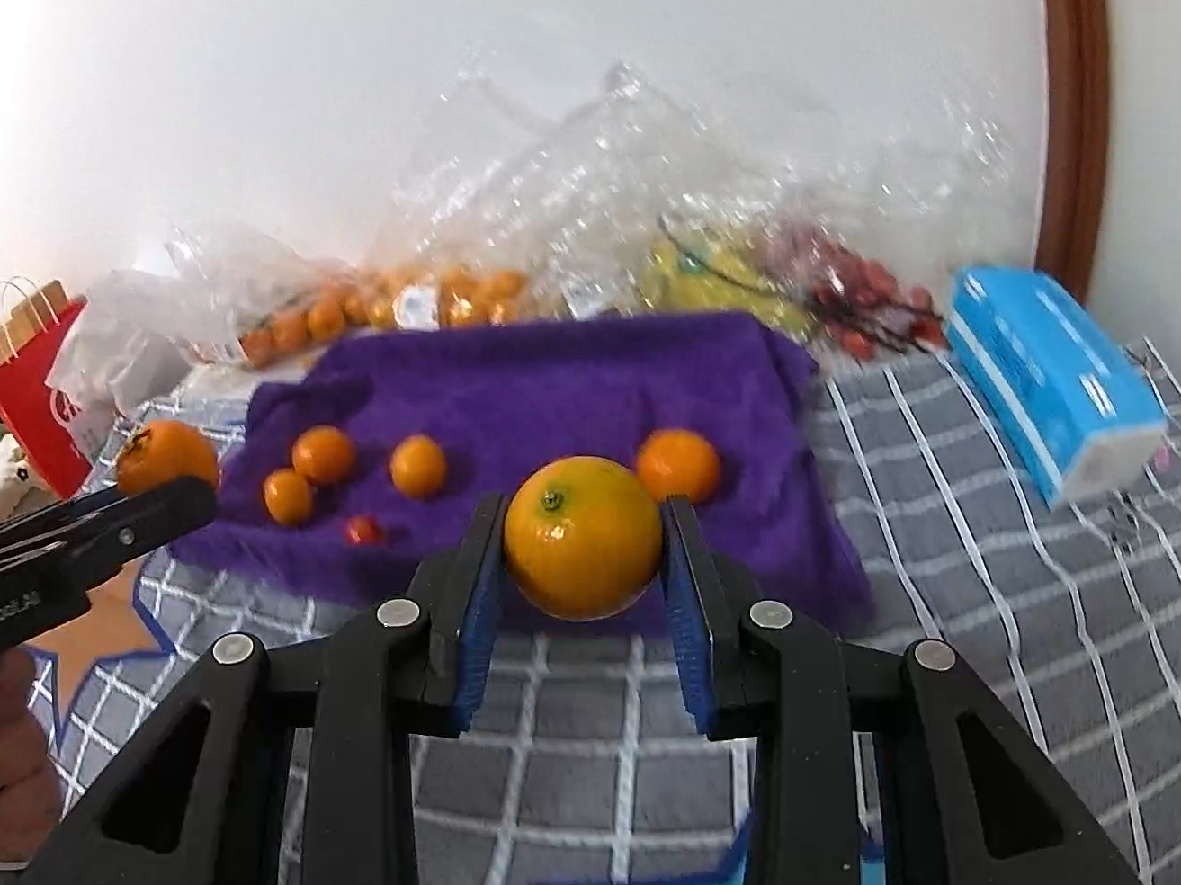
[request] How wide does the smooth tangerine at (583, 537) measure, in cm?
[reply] 3 centimeters
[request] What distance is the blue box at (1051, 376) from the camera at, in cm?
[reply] 21 centimeters
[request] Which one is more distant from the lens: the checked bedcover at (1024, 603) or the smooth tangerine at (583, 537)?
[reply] the checked bedcover
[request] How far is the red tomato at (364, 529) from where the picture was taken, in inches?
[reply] 10 inches
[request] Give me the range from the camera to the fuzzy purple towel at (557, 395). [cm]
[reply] 37 centimeters
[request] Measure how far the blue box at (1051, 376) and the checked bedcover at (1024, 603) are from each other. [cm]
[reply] 12 centimeters
